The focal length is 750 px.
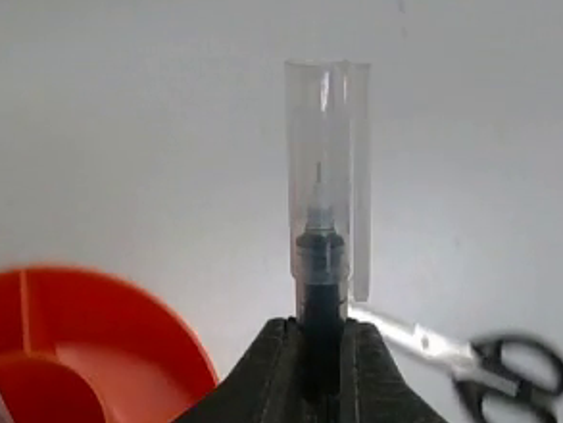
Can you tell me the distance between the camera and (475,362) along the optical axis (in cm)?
41.4

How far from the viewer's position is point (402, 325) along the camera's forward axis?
1.380ft

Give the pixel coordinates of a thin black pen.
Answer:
(325, 195)

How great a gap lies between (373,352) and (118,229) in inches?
12.95

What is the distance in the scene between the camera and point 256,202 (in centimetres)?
44.6

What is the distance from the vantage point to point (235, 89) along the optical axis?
18.76 inches

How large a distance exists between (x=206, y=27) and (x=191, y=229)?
0.460 ft

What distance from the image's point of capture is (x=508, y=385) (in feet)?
1.338

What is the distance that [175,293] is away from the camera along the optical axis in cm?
41.8

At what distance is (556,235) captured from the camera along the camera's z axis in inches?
18.01

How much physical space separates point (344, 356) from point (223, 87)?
0.375m

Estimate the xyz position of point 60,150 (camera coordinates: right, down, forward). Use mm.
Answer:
(-125, -34, 447)

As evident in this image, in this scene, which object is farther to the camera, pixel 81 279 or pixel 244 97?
pixel 244 97

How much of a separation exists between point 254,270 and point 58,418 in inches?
6.35

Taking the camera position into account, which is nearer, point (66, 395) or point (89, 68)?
point (66, 395)

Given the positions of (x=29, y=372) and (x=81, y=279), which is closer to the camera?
(x=29, y=372)

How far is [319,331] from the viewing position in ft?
0.427

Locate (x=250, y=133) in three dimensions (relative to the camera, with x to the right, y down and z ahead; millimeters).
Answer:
(-18, -47, 464)
